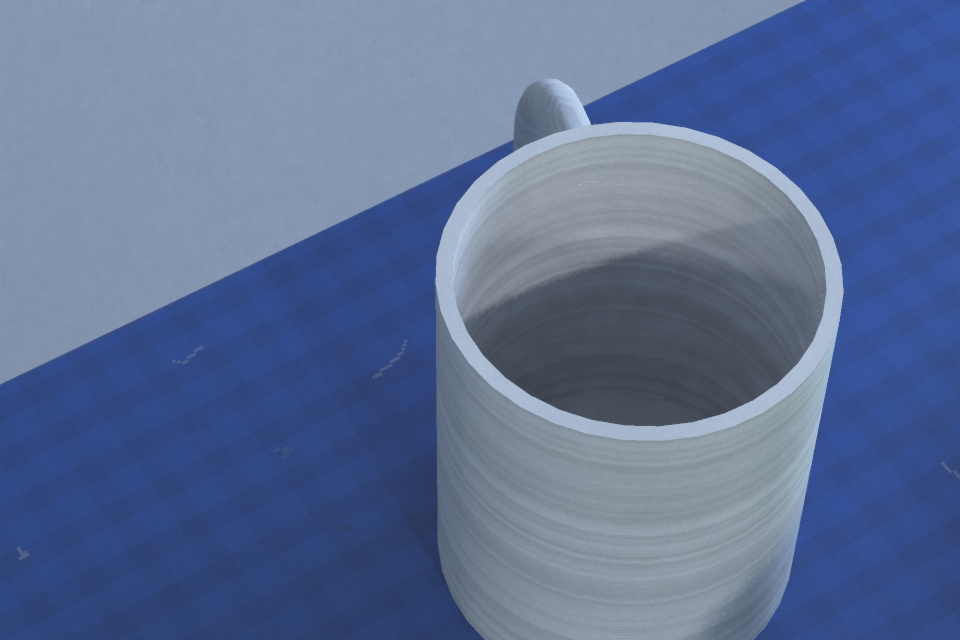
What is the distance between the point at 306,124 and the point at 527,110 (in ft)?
3.730

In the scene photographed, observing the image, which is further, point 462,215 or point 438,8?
point 438,8

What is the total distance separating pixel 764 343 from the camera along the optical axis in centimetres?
50.3

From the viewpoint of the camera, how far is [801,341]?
483 mm

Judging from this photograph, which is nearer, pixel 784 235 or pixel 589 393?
pixel 784 235

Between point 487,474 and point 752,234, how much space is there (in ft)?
0.230

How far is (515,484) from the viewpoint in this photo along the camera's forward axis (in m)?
0.458

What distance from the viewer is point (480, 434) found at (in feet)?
1.497

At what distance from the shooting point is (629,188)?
489 millimetres

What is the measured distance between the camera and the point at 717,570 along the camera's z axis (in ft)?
1.555

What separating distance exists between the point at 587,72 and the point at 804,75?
1064 mm

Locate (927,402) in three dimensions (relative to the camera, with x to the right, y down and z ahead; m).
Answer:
(0.095, 0.018, 0.546)

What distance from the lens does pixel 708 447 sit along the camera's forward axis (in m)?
0.439

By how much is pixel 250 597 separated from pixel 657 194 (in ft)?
0.379

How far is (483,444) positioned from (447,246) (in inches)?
1.42

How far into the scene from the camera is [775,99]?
598 mm

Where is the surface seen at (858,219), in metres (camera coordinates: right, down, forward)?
(0.085, -0.023, 0.576)

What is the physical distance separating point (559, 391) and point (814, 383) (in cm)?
9.8

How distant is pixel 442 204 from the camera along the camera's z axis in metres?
0.578

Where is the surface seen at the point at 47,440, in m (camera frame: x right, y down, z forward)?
(-0.091, 0.025, 0.538)

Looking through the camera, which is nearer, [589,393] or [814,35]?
[589,393]

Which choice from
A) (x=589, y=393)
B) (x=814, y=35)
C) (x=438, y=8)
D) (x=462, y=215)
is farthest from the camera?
(x=438, y=8)

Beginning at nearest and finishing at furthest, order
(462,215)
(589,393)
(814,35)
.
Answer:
(462,215)
(589,393)
(814,35)
